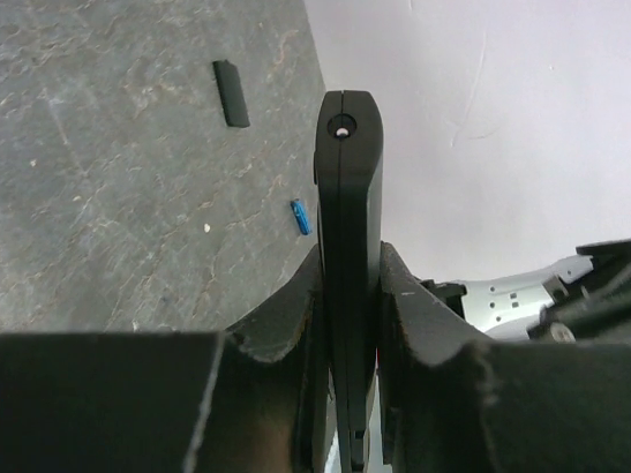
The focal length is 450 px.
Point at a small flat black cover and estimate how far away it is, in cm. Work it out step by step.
Location: (230, 92)
Edge pixels: (223, 60), (239, 127)
Span in pixels = √((239 - 223)² + (127 - 60)²) = 69 px
Physical span ≈ 6.0 cm
Depth = focal length × physical span / span in pixels = 450 × 6.0 / 69 = 39.1 cm
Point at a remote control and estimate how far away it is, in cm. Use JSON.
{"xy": [350, 208], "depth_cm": 8.4}
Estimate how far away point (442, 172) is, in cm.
79.8
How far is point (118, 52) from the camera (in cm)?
26.9
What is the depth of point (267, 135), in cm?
46.8
